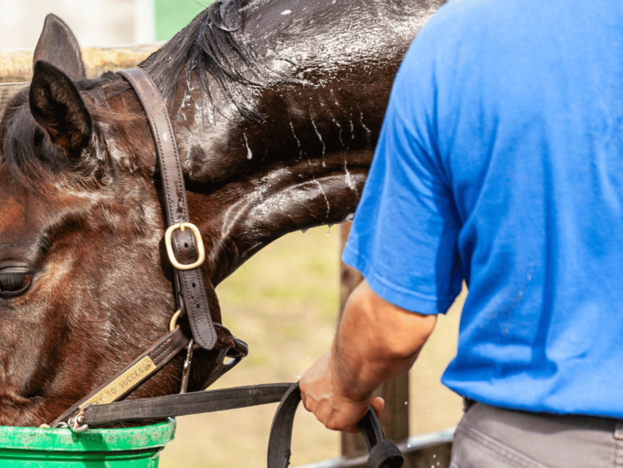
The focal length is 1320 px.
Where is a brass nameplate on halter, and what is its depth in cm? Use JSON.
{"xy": [121, 383], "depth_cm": 180.6}
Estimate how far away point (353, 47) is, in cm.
183.1
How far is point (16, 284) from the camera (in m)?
1.80
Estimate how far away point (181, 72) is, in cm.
186.4
